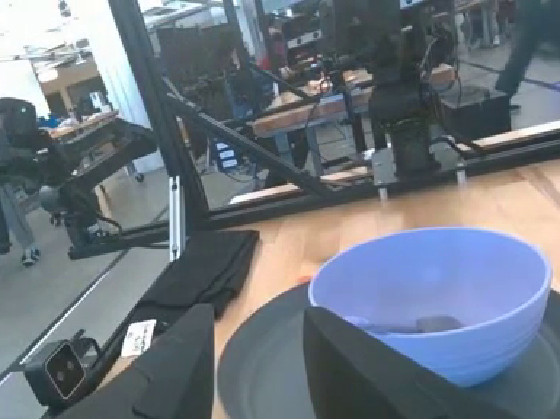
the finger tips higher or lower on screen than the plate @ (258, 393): Higher.
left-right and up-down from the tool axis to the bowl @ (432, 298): Right by 164 millimetres; down by 108 millimetres.
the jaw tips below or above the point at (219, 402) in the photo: Above.
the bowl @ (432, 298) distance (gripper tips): 319 millimetres.
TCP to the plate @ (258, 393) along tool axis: 227 millimetres.
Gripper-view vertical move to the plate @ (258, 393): Down.
